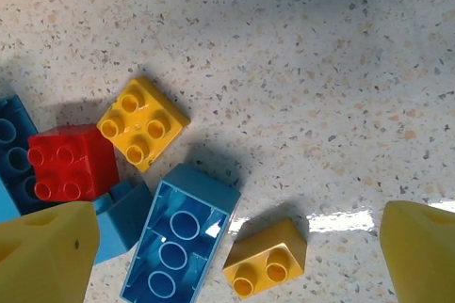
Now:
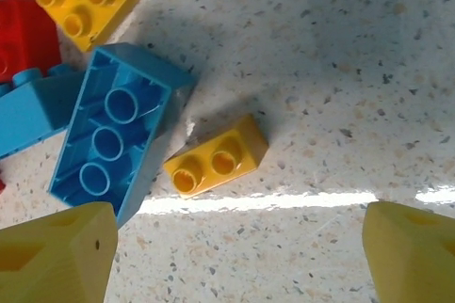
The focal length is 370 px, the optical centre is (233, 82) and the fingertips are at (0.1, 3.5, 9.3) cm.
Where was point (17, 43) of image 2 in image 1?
[87, 172]
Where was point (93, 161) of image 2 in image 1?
[160, 270]
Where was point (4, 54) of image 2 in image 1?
[77, 182]
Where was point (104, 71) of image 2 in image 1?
[167, 197]
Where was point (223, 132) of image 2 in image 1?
[271, 241]
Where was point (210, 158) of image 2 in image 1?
[264, 268]
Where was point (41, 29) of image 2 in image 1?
[104, 154]
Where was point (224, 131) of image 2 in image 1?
[271, 238]
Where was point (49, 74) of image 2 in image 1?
[116, 197]
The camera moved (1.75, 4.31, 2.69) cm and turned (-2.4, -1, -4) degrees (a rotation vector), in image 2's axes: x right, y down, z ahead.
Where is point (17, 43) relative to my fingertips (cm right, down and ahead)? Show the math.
Match in image 1: (87, 172)
Lens distortion: small
Without the rotation = (87, 172) rotated by (2.4, 1, 4) degrees = (90, 145)
Shift in y = 145 - 43 = 102 px
Pixels from centre = 145 - 82 = 63 px
Depth = (focal length * move down - pixels from centre * move ahead) / shift = (370 * 4.31 - 63 * 2.69) / 102 = (1594.7 - 169.47) / 102 = 1425.23 / 102 = 14.0 cm
Right of the camera = (x - centre x) * depth / focal length = (17 - 233) * 14.0 / 370 = -8.2 cm
Down from the camera = (y - centre y) * depth / focal length = (43 - 82) * 14.0 / 370 = -1.5 cm
Offset = (right, down, depth) - fingertips = (-8.2, -1.5, 14.0) - (0.1, 3.5, 9.3) = (-8.3, -5.0, 4.7) cm
If I closed now, would that point be between the fingertips? no
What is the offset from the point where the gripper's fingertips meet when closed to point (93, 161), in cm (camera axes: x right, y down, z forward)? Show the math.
Match in image 1: (160, 270)
Lens distortion: small
Without the rotation = (160, 270) rotated by (2.4, 1, 4) degrees = (156, 245)
Shift in y = 245 - 161 = 84 px
Pixels from centre = 245 - 82 = 163 px
Depth = (focal length * move down - pixels from centre * move ahead) / shift = (370 * 4.31 - 163 * 2.69) / 84 = (1594.7 - 438.47) / 84 = 1156.23 / 84 = 13.8 cm
Right of the camera = (x - centre x) * depth / focal length = (93 - 233) * 13.8 / 370 = -5.2 cm
Down from the camera = (y - centre y) * depth / focal length = (161 - 82) * 13.8 / 370 = 2.9 cm
Offset = (right, down, depth) - fingertips = (-5.2, 2.9, 13.8) - (0.1, 3.5, 9.3) = (-5.3, -0.6, 4.5) cm
If I closed now, would that point be between the fingertips? no
